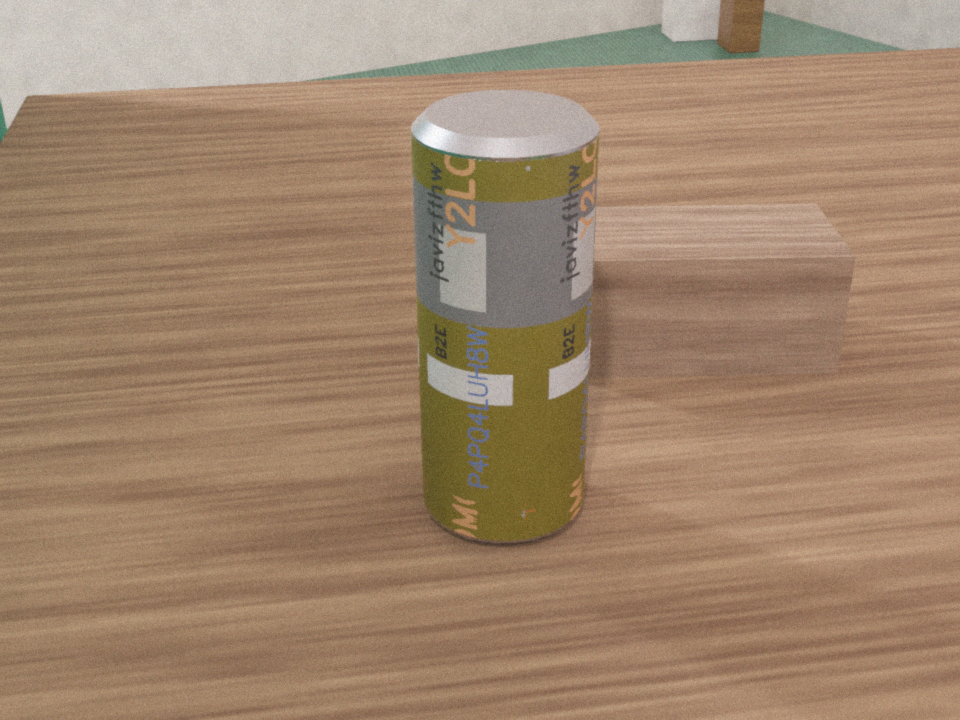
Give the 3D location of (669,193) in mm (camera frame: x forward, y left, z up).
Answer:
(655, -103, 90)

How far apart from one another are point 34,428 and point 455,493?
0.174 m

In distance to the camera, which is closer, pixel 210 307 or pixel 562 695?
pixel 562 695

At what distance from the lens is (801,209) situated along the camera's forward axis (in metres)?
0.498

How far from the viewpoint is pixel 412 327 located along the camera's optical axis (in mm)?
517

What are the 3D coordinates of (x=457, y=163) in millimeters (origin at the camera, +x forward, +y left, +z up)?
(322, 6, 52)

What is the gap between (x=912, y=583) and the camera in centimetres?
36.6

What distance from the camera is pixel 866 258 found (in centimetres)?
57.8

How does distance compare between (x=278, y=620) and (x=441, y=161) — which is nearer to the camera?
(x=441, y=161)

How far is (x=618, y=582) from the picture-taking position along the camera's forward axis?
0.367m

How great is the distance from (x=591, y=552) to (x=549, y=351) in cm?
7.2

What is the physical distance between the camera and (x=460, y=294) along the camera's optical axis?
1.116 ft

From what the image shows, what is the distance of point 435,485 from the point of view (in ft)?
1.250

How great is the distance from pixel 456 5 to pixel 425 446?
9.668 ft

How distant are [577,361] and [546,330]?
0.064 feet

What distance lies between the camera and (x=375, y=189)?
26.08 inches

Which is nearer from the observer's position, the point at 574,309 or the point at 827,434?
the point at 574,309
